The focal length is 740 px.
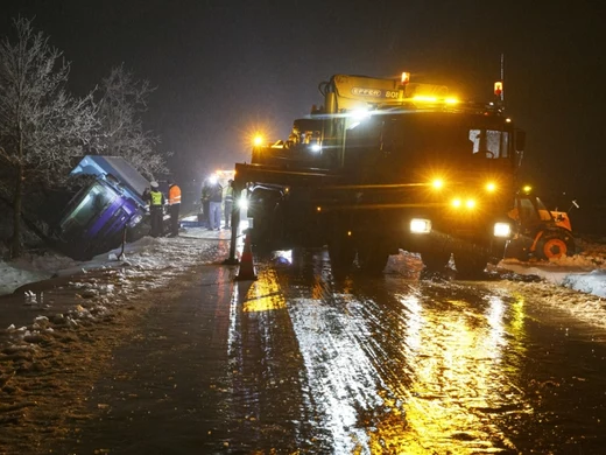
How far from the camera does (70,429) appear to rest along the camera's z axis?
218 inches

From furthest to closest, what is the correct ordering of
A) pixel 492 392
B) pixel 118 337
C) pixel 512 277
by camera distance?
pixel 512 277 → pixel 118 337 → pixel 492 392

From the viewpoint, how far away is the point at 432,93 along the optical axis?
1967cm

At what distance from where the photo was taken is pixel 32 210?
25848mm

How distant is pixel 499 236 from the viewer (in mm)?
14867

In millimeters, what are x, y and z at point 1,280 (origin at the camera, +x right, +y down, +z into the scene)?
(-5840, 1029, 14148)

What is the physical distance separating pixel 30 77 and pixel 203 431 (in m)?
16.6

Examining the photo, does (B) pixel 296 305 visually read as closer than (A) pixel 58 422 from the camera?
No

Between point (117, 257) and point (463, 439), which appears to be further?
point (117, 257)

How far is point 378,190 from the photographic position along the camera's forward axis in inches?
602

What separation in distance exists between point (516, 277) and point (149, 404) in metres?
11.4

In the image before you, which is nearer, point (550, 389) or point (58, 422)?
point (58, 422)

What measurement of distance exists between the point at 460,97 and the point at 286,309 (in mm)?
8388

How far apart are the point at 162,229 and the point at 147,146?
53.0 feet

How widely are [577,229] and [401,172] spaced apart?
78.3 feet

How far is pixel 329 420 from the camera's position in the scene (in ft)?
19.4

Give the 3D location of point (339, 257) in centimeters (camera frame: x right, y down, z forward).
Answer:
(83, 67, 1688)

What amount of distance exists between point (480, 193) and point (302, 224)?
473cm

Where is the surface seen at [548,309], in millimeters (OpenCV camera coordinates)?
(3843, 1289, 11792)

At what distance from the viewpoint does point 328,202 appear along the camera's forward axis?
16.4 m

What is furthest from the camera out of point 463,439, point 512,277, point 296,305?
point 512,277

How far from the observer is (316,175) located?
1693 cm

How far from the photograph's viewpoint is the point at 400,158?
48.8ft
